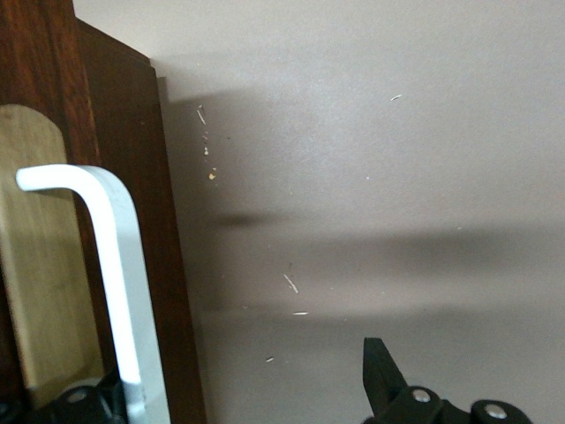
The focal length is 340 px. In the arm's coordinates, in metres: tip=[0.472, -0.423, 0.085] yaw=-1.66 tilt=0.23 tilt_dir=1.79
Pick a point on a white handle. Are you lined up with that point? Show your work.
White handle: at (115, 266)
Going straight down, the gripper lands at: (298, 279)
Error right in the picture ≈ -0.032 m
Error up in the picture ≈ 0.054 m
Picture right, in the arm's axes = (cos(yaw), sin(yaw)) = (cos(-1.66), sin(-1.66)) = (-0.089, -0.996)
Picture up, in the arm's axes = (-sin(yaw), cos(yaw)) = (0.996, -0.089)
Move = error right × picture right + error up × picture up = -0.032 × (-0.089, -0.996) + 0.054 × (0.996, -0.089) = (0.057, 0.027) m
Goal = tip + move = (0.472, -0.423) + (0.057, 0.027) = (0.529, -0.396) m
Distance to move = √(0.057² + 0.027²) = 0.063 m
Lined up (within 0.02 m)? 0.063 ≥ 0.02, so no
